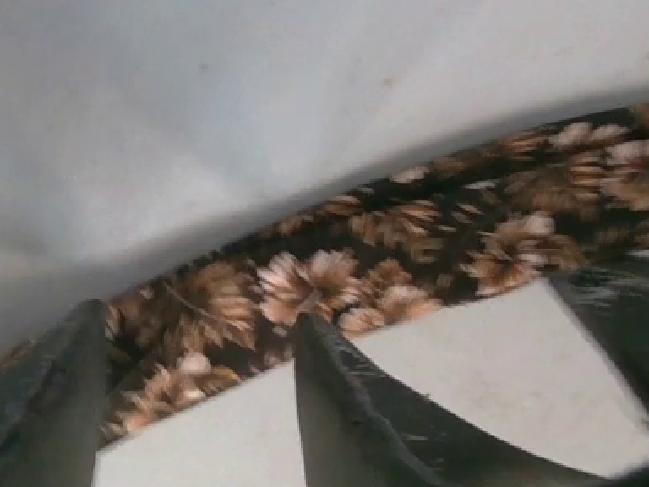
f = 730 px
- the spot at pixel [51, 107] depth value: 5 inches.
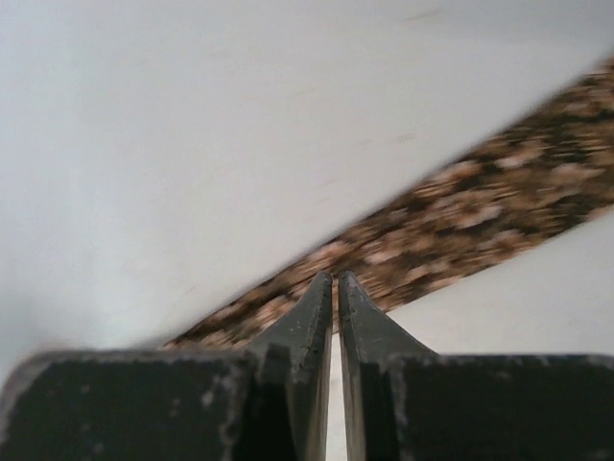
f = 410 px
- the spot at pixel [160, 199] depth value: 14 inches.
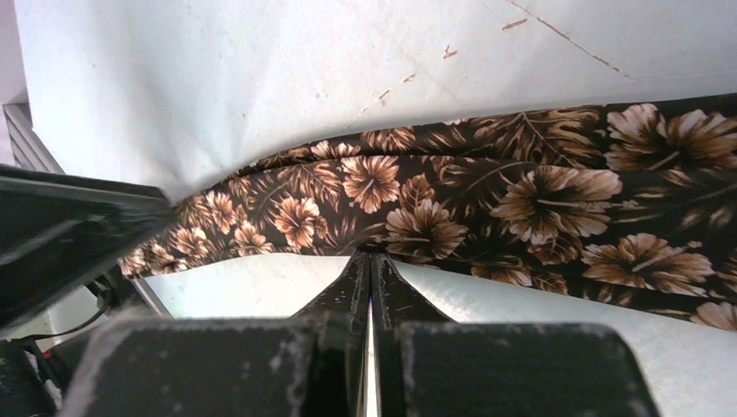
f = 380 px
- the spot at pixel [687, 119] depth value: 3 inches.
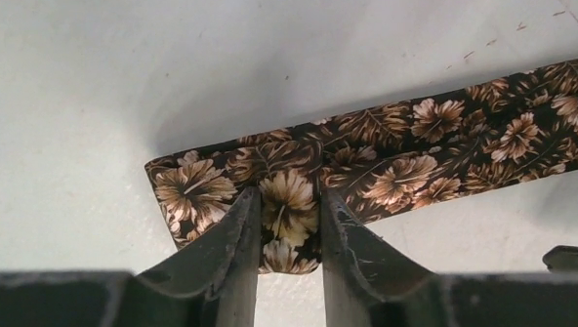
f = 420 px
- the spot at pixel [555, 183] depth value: 9 inches.
